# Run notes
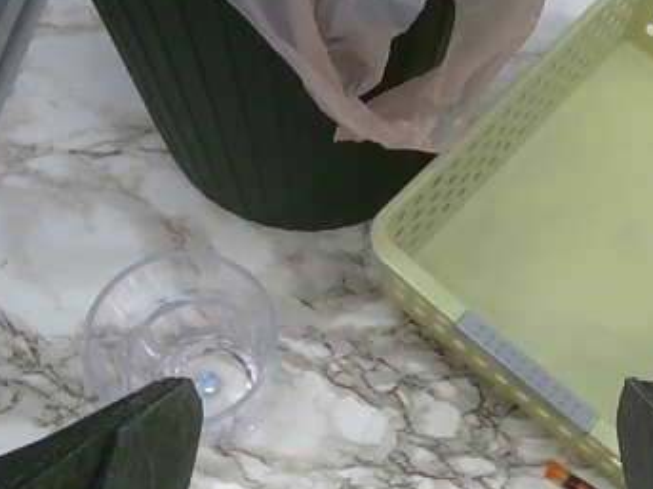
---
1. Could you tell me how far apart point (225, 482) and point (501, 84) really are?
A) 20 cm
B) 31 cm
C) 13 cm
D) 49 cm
B
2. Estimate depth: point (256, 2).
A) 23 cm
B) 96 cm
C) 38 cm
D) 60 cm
A
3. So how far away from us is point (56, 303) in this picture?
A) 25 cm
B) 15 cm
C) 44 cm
C
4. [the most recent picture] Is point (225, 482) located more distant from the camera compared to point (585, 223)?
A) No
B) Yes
A
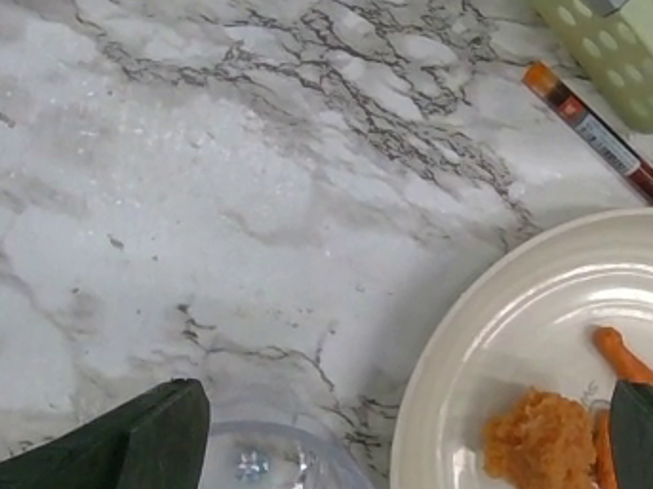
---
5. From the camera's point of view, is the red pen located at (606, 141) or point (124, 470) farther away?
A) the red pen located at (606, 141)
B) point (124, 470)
A
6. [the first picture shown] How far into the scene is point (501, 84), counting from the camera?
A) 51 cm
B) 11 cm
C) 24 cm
A
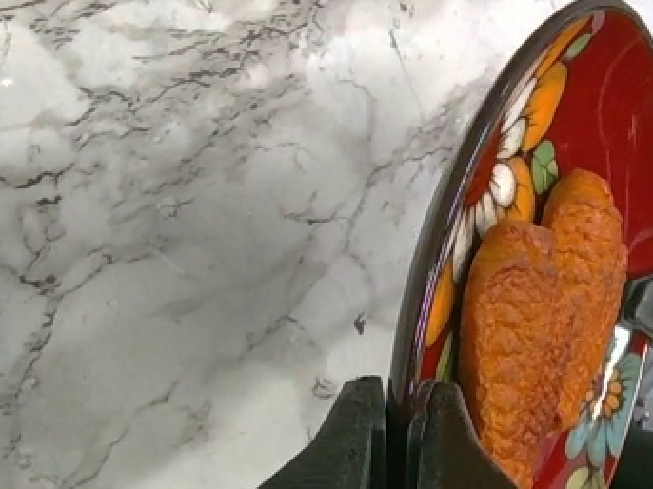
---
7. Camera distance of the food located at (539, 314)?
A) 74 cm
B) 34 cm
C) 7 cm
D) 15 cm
D
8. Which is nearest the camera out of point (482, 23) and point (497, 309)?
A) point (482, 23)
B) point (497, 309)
B
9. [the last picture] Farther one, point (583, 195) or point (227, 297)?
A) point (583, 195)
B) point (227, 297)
B
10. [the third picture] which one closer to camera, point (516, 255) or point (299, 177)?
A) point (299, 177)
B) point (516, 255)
B
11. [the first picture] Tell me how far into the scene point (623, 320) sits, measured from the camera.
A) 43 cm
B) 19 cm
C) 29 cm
A
